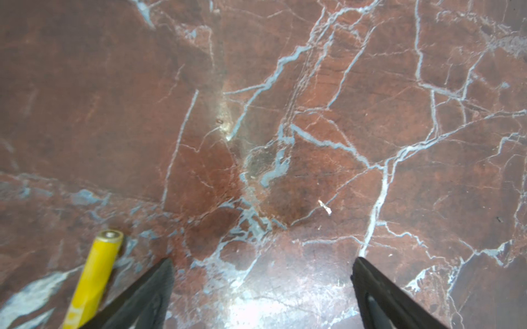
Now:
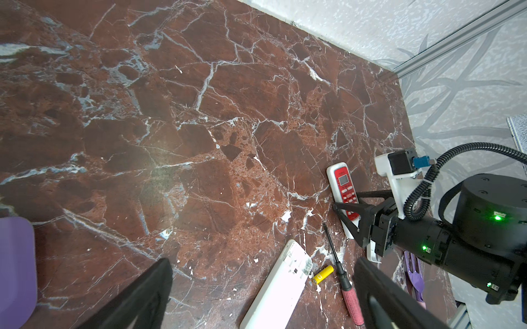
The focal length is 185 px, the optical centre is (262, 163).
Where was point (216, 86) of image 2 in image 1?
[392, 216]
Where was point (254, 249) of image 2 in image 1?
out of view
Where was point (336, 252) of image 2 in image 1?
out of view
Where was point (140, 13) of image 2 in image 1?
[250, 91]
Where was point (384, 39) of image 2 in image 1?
out of view
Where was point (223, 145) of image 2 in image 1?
out of view
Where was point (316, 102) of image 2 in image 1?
out of view
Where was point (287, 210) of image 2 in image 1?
out of view
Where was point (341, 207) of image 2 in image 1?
out of view
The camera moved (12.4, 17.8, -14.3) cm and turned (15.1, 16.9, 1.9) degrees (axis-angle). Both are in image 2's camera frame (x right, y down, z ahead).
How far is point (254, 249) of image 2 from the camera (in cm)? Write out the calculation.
In image 1: out of view, so can't triangulate
Depth by eye: about 26.1 cm
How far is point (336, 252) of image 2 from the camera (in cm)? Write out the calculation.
In image 1: out of view, so can't triangulate
Depth by eye: about 34.0 cm
